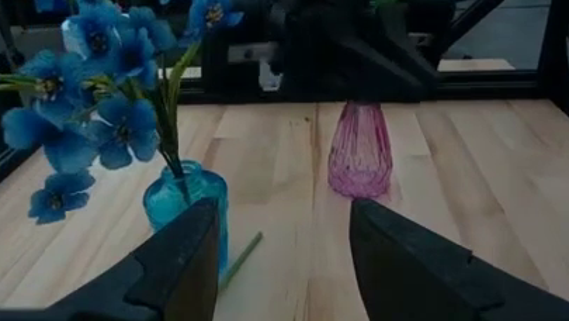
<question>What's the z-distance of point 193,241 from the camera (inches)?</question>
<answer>Point 193,241 sits about 3 inches away.</answer>
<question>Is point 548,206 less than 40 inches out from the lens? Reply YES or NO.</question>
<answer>YES</answer>
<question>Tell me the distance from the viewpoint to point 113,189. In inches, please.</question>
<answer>Roughly 20 inches.</answer>
